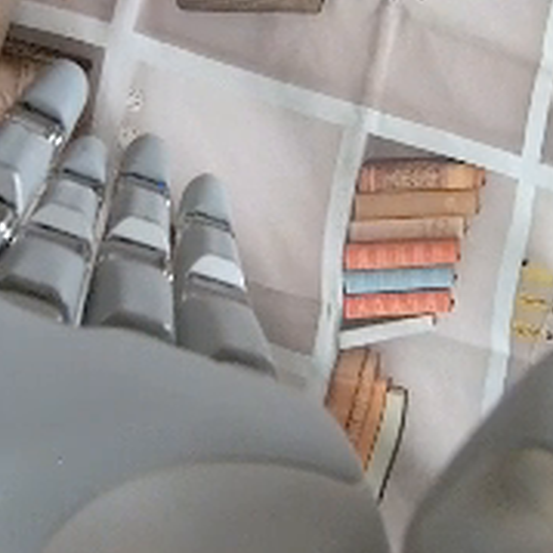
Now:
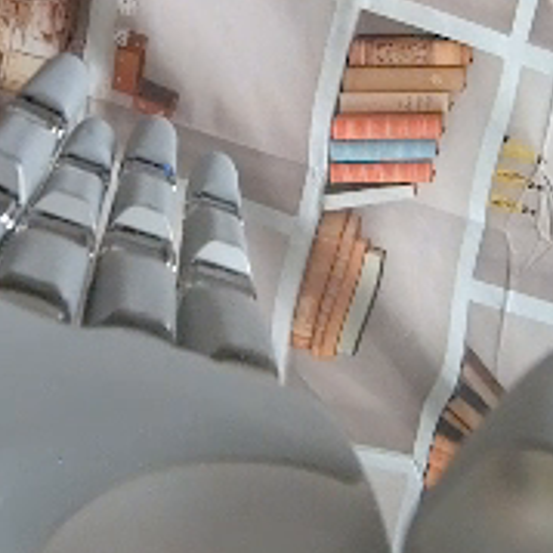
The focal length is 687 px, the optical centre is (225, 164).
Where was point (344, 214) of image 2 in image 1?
[362, 352]
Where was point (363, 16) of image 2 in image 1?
[371, 142]
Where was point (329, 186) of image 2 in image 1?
[344, 322]
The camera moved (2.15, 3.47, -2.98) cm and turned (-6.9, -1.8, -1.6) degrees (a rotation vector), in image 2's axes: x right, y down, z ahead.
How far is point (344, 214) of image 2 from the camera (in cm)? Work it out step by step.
Match in image 1: (362, 352)
Lens distortion: small, but non-square pixels can throw off triangulation
Estimated depth ≈ 58.1 cm
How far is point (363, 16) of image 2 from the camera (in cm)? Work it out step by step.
Match in image 1: (371, 142)
Lens distortion: small, but non-square pixels can throw off triangulation
Estimated depth ≈ 58.0 cm
